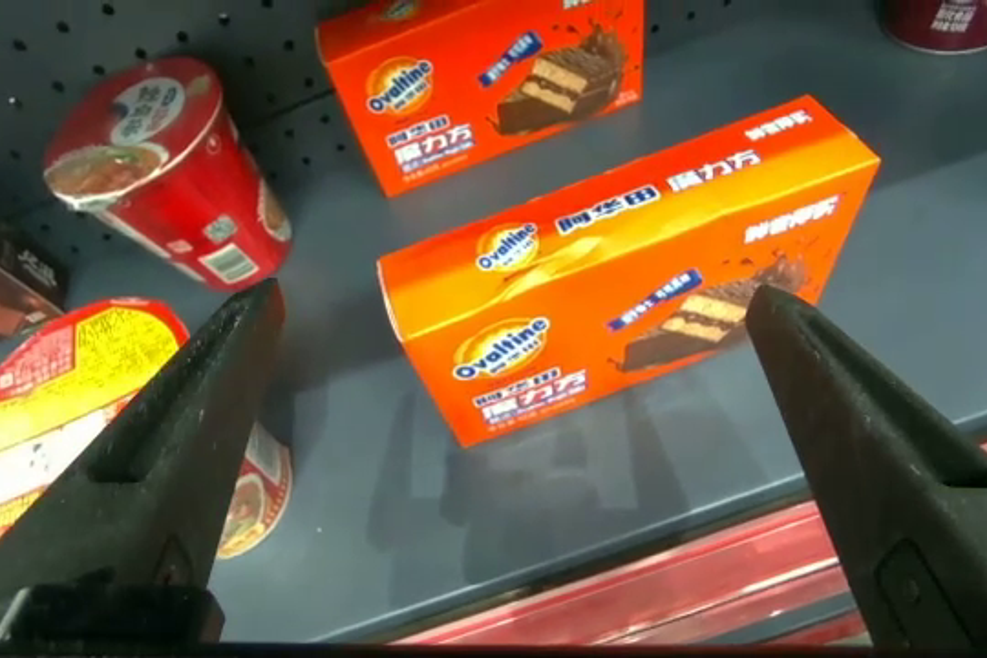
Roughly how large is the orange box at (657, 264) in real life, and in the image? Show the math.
Physical span: about 17.4 cm
Endpoints: (410, 359), (869, 184)
Span in pixels = sqrt((869 - 410)^2 + (359 - 184)^2) = 491 px
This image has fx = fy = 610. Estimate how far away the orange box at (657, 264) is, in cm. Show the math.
Depth = focal length * physical span / span in pixels = 610 * 17.4 / 491 = 21.6 cm
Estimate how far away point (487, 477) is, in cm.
27.9
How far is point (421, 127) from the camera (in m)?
0.353
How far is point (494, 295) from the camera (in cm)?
20.4
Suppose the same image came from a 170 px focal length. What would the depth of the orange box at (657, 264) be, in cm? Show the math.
Depth = focal length * physical span / span in pixels = 170 * 17.4 / 491 = 6.0 cm
